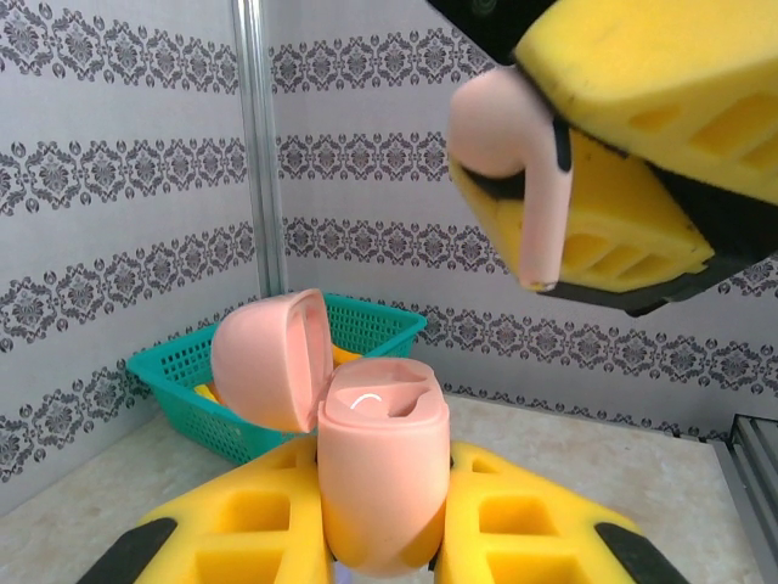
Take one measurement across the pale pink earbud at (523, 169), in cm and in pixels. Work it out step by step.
Physical span: about 2.7 cm
Opposite edges: (474, 78), (563, 243)
Apparent span = sqrt((563 - 474)^2 + (243 - 78)^2) = 187 px
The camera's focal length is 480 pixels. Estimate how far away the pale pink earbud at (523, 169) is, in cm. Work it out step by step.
Distance from the camera = focal length * physical span / apparent span = 480 * 2.7 / 187 = 6.9 cm
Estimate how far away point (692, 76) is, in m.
0.061
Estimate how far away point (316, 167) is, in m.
0.781
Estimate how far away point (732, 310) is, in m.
0.604
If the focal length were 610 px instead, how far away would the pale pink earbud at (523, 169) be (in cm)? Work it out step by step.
Distance from the camera = focal length * physical span / apparent span = 610 * 2.7 / 187 = 8.8 cm
